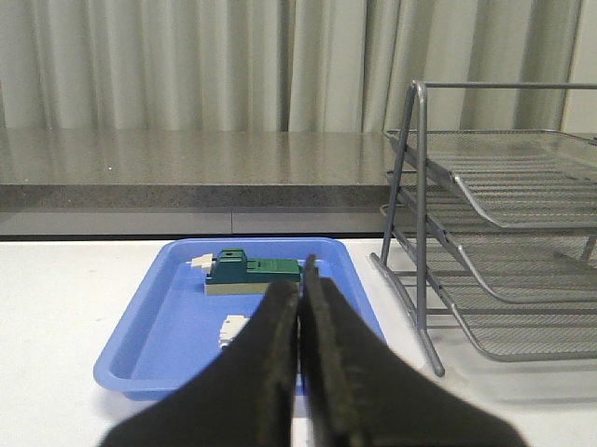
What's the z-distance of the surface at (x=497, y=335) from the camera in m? 0.492 m
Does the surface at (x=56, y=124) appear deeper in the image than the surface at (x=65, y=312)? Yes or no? yes
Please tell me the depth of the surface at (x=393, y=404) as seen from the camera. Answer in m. 0.065 m
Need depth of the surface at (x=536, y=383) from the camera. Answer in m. 0.436 m
